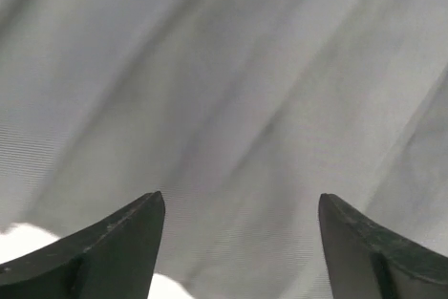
approach-axis distance from fingertips to the grey cloth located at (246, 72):
68 mm.
